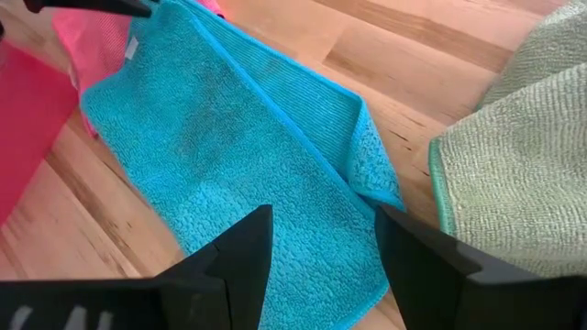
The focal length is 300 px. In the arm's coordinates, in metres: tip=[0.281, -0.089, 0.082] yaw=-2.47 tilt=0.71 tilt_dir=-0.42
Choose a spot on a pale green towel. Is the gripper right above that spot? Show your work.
Pale green towel: at (508, 157)
Spot straight below the gripper: (367, 229)
Error right in the image ≈ 0.073 m
Error up in the image ≈ 0.029 m
Image right, in the arm's axes = (cos(yaw), sin(yaw)) = (cos(-2.47), sin(-2.47)) = (-0.783, -0.622)
Image up, in the arm's axes = (-sin(yaw), cos(yaw)) = (0.622, -0.783)
Move = error right * image right + error up * image up = 0.073 * (-0.783, -0.622) + 0.029 * (0.622, -0.783) = (-0.039, -0.068) m
Goal = tip + move = (0.281, -0.089) + (-0.039, -0.068) = (0.242, -0.157) m
Distance to move = sqrt((-0.039)^2 + (-0.068)^2) = 0.078 m
Lined up (within 0.02 m)? 0.078 >= 0.02, so no
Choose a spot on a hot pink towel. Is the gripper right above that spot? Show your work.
Hot pink towel: at (38, 92)
Spot straight below the gripper: (367, 229)
Error right in the image ≈ -0.298 m
Error up in the image ≈ 0.131 m
Image right, in the arm's axes = (cos(yaw), sin(yaw)) = (cos(-2.47), sin(-2.47)) = (-0.783, -0.622)
Image up, in the arm's axes = (-sin(yaw), cos(yaw)) = (0.622, -0.783)
Move = error right * image right + error up * image up = -0.298 * (-0.783, -0.622) + 0.131 * (0.622, -0.783) = (0.315, 0.083) m
Goal = tip + move = (0.281, -0.089) + (0.315, 0.083) = (0.596, -0.006) m
Distance to move = sqrt(0.315^2 + 0.083^2) = 0.326 m
Lined up (within 0.02 m)? 0.326 >= 0.02, so no
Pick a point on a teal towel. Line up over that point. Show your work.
Teal towel: at (235, 134)
Spot straight below the gripper: (367, 229)
Error right in the image ≈ -0.099 m
Error up in the image ≈ 0.075 m
Image right, in the arm's axes = (cos(yaw), sin(yaw)) = (cos(-2.47), sin(-2.47)) = (-0.783, -0.622)
Image up, in the arm's axes = (-sin(yaw), cos(yaw)) = (0.622, -0.783)
Move = error right * image right + error up * image up = -0.099 * (-0.783, -0.622) + 0.075 * (0.622, -0.783) = (0.124, 0.003) m
Goal = tip + move = (0.281, -0.089) + (0.124, 0.003) = (0.405, -0.086) m
Distance to move = sqrt(0.124^2 + 0.003^2) = 0.124 m
Lined up before moving (within 0.02 m)? 0.124 >= 0.02, so no
